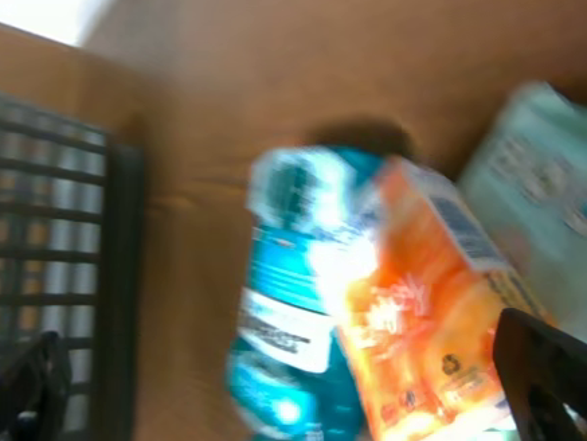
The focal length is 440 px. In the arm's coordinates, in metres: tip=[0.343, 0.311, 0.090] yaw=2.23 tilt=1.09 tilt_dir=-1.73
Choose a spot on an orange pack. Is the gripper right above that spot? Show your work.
Orange pack: at (417, 316)
Going straight down, the gripper lands at: (420, 352)
Offset right in the picture ≈ 0.000 m
Offset up in the picture ≈ 0.010 m
Picture right, in the arm's axes = (cos(yaw), sin(yaw)) = (cos(2.23), sin(2.23)) = (-0.612, 0.790)
Picture up, in the arm's axes = (-sin(yaw), cos(yaw)) = (-0.790, -0.612)
Move = offset right · picture right + offset up · picture up = 0.000 · (-0.612, 0.790) + 0.010 · (-0.790, -0.612) = (-0.008, -0.006) m
New position = tip + move = (0.343, 0.311) + (-0.008, -0.006) = (0.335, 0.305) m
Distance to move = √((-0.008)² + (-0.006)²) = 0.010 m
Lined up (within 0.02 m)? 0.010 < 0.02, so yes
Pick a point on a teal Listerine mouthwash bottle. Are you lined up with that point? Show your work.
Teal Listerine mouthwash bottle: at (292, 386)
Going straight down, the gripper lands at: (420, 352)
Offset right in the picture ≈ -0.068 m
Offset up in the picture ≈ -0.018 m
Picture right, in the arm's axes = (cos(yaw), sin(yaw)) = (cos(2.23), sin(2.23)) = (-0.612, 0.790)
Picture up, in the arm's axes = (-sin(yaw), cos(yaw)) = (-0.790, -0.612)
Move = offset right · picture right + offset up · picture up = -0.068 · (-0.612, 0.790) + (-0.018) · (-0.790, -0.612) = (0.056, -0.043) m
New position = tip + move = (0.343, 0.311) + (0.056, -0.043) = (0.399, 0.268) m
Distance to move = √(0.056² + (-0.043)²) = 0.071 m
Lined up (within 0.02 m)? 0.071 ≥ 0.02, so no
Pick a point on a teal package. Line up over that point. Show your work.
Teal package: at (582, 182)
Going straight down, the gripper lands at: (420, 352)
Offset right in the picture ≈ 0.044 m
Offset up in the picture ≈ 0.045 m
Picture right, in the arm's axes = (cos(yaw), sin(yaw)) = (cos(2.23), sin(2.23)) = (-0.612, 0.790)
Picture up, in the arm's axes = (-sin(yaw), cos(yaw)) = (-0.790, -0.612)
Move = offset right · picture right + offset up · picture up = 0.044 · (-0.612, 0.790) + 0.045 · (-0.790, -0.612) = (-0.062, 0.007) m
New position = tip + move = (0.343, 0.311) + (-0.062, 0.007) = (0.281, 0.318) m
Distance to move = √((-0.062)² + 0.007²) = 0.062 m
Lined up to begin with (within 0.02 m)? 0.062 ≥ 0.02, so no
